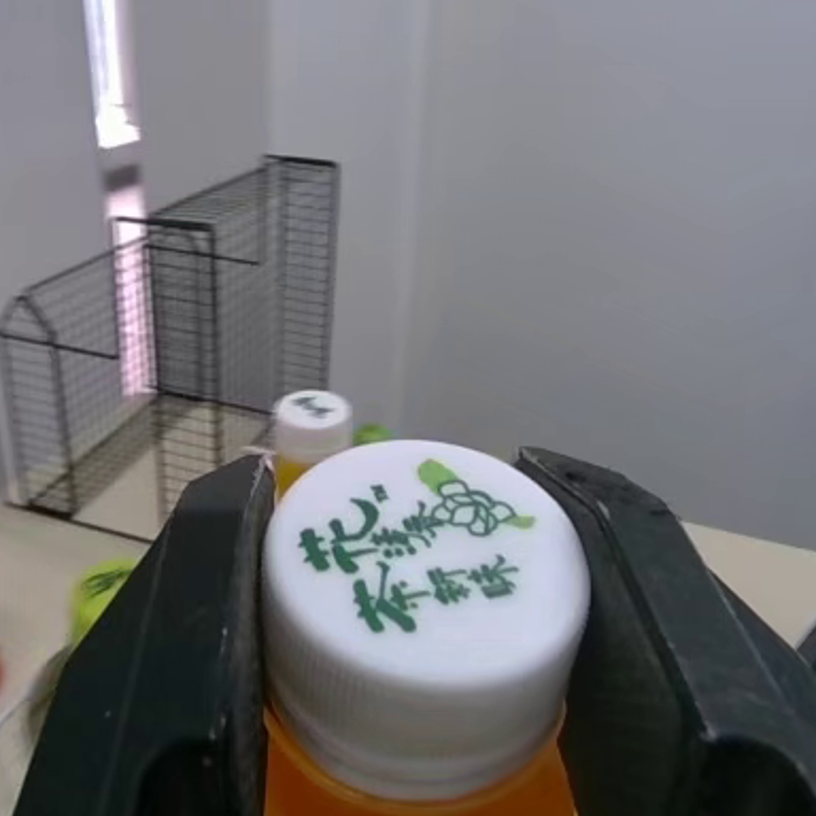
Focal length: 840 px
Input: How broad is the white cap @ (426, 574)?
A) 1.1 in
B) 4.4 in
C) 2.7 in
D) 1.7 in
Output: A)
